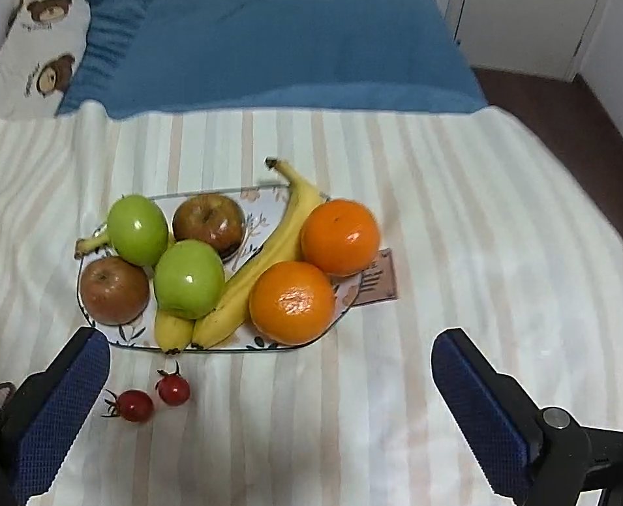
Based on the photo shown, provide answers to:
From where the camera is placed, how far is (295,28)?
102.7 centimetres

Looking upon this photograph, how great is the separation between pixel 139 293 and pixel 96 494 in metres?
0.17

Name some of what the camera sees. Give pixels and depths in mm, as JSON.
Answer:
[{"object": "cloth", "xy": [403, 394], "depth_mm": 275}, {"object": "oval patterned plate", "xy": [132, 336], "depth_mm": 322}]

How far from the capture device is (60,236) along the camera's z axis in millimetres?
357

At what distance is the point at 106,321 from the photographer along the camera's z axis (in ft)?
1.01

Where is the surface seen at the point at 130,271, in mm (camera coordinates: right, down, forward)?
(-146, 17, 305)

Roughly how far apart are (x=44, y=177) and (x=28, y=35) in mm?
905

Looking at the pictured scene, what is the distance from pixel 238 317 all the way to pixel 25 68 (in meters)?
1.08

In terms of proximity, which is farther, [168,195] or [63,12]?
[63,12]

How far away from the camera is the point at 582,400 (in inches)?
9.68

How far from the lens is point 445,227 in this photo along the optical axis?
0.34 meters

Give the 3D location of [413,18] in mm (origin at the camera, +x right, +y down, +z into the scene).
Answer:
(332, -705, 1062)

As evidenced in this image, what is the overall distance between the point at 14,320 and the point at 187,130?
0.27 metres

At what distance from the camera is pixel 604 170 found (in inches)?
55.86

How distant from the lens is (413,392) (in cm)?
27.5

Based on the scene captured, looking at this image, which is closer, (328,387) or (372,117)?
(328,387)

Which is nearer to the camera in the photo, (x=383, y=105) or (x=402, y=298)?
(x=402, y=298)

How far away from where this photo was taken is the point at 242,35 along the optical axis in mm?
1011
